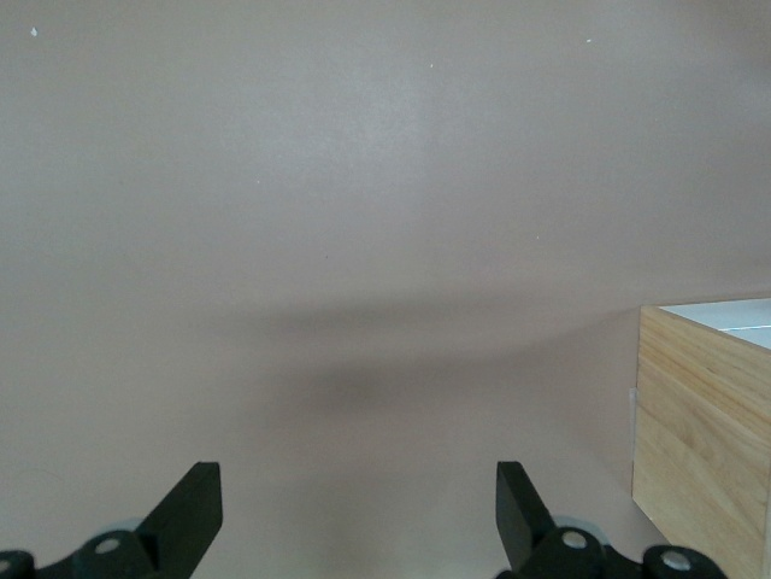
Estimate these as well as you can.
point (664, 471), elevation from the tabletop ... 59mm.
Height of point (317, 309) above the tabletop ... 0mm.
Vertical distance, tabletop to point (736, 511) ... 162mm.
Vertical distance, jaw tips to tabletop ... 373mm.
